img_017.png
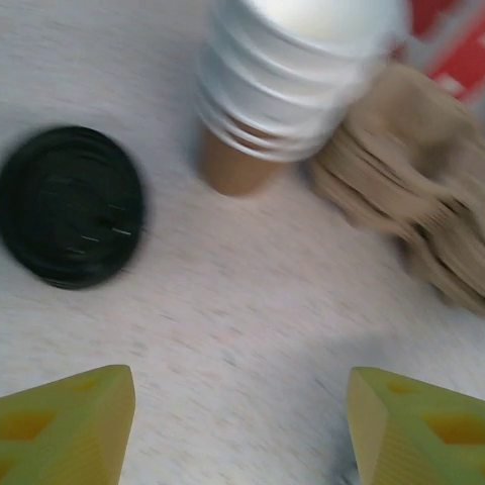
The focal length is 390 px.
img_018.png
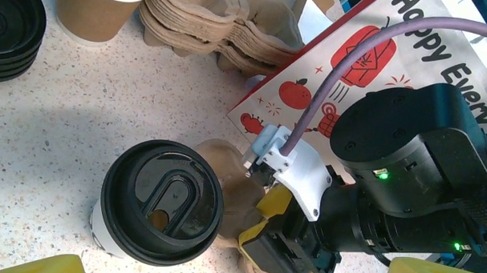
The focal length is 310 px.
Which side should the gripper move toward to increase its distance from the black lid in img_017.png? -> right
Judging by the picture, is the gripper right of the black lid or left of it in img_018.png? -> right
